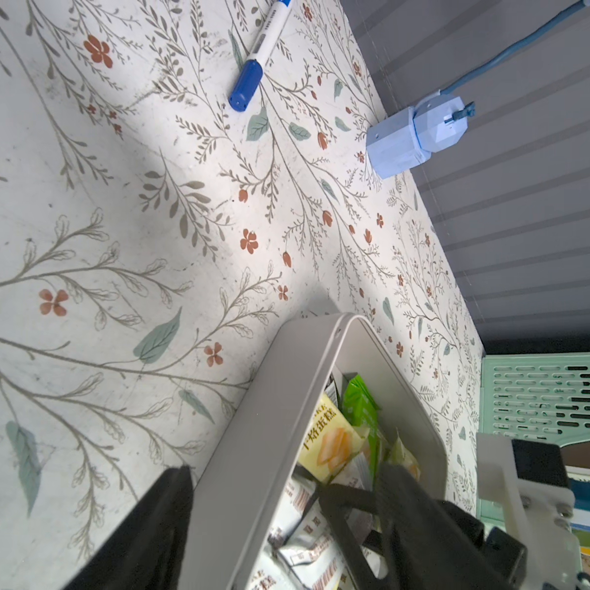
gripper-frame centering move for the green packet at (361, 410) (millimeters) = right by 66 / down by 110
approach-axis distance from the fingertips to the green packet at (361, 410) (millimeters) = 136
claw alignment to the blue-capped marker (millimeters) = left by 19 / up by 116
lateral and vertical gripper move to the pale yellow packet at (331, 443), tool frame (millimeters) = right by 35 / down by 94
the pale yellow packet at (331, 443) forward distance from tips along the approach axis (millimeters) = 92
